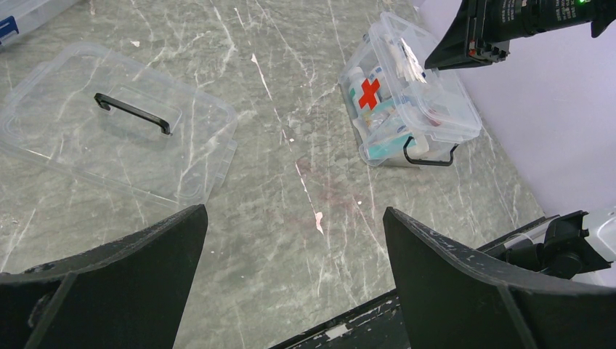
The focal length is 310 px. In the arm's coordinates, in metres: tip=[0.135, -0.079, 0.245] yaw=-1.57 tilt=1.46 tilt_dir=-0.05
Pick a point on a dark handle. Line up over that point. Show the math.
Dark handle: at (107, 102)
Where the gripper would land: (199, 298)
Offset right in the picture ≈ -0.140 m
Offset up in the picture ≈ 0.177 m
Picture right, in the arm's axes = (cos(yaw), sin(yaw)) = (cos(-1.57), sin(-1.57)) = (0.001, -1.000)
Picture up, in the arm's axes = (-sin(yaw), cos(yaw)) = (1.000, 0.001)
Move = offset right · picture right + offset up · picture up = -0.140 · (0.001, -1.000) + 0.177 · (1.000, 0.001) = (0.177, 0.140) m
New position = tip + move = (0.135, -0.079) + (0.177, 0.140) = (0.312, 0.061) m
Distance to move = √(0.177² + 0.140²) = 0.226 m
Lined up before the move (within 0.02 m)? 0.226 ≥ 0.02, so no
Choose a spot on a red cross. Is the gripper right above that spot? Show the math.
Red cross: at (368, 99)
Where the gripper would land: (199, 298)
Offset right in the picture ≈ 0.201 m
Offset up in the picture ≈ 0.324 m
Picture right, in the arm's axes = (cos(yaw), sin(yaw)) = (cos(-1.57), sin(-1.57)) = (0.001, -1.000)
Picture up, in the arm's axes = (-sin(yaw), cos(yaw)) = (1.000, 0.001)
Move = offset right · picture right + offset up · picture up = 0.201 · (0.001, -1.000) + 0.324 · (1.000, 0.001) = (0.324, -0.201) m
New position = tip + move = (0.135, -0.079) + (0.324, -0.201) = (0.459, -0.280) m
Distance to move = √(0.324² + (-0.201)²) = 0.381 m
Lined up (within 0.02 m)? 0.381 ≥ 0.02, so no
